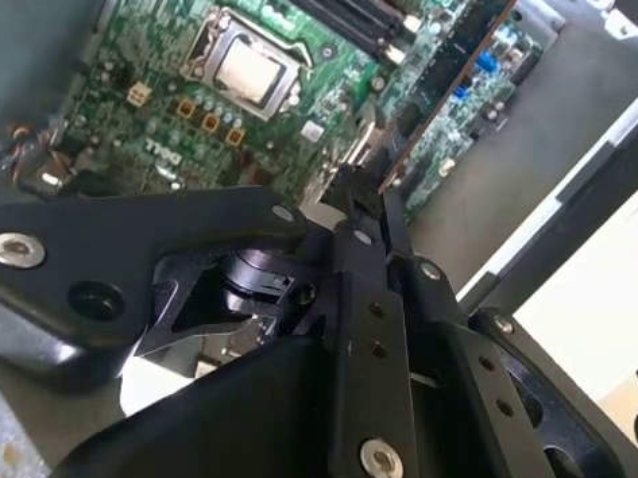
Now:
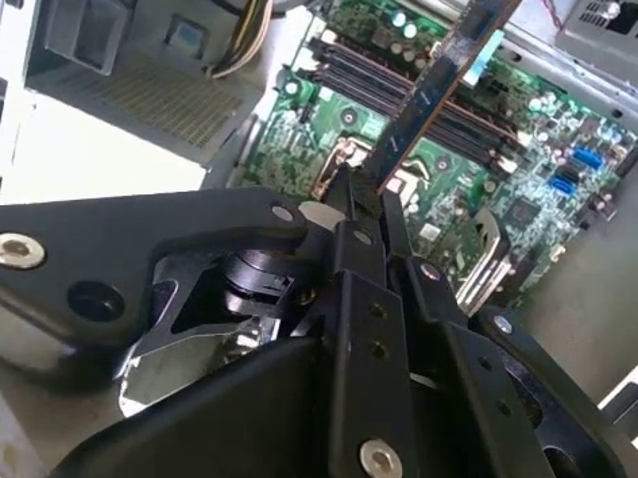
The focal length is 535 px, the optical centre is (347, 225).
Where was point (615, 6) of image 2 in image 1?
out of view
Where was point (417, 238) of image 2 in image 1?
[298, 137]
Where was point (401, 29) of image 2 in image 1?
out of view
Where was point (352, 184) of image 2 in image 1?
on the gripper
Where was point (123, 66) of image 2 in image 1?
out of view
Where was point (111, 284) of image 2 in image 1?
on the gripper
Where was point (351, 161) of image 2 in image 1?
[225, 36]
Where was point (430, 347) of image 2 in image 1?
on the gripper
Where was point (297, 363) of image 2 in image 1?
on the gripper
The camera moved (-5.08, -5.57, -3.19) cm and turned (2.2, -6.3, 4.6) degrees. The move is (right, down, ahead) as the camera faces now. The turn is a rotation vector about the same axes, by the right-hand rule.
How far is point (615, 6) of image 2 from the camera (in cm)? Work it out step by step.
In image 1: out of view, so can't triangulate
Depth by eye ≈ 27.3 cm
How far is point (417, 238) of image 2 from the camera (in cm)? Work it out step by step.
In image 1: (298, 137)
Lens distortion: small
Without the rotation = (298, 137) rotated by (-2.2, 6.3, -4.6) degrees = (351, 160)
Disparity in y = 160 − 238 = -78 px
Pixels from centre = 160 − 225 = -65 px
Depth = (focal length × move down − pixels from centre × move ahead) ÷ disparity = (535 × (-5.57) − (-65) × (-3.19)) ÷ (-78) = (-2979.95 − 207.35) ÷ (-78) = -3187.3 ÷ (-78) = 40.9 cm
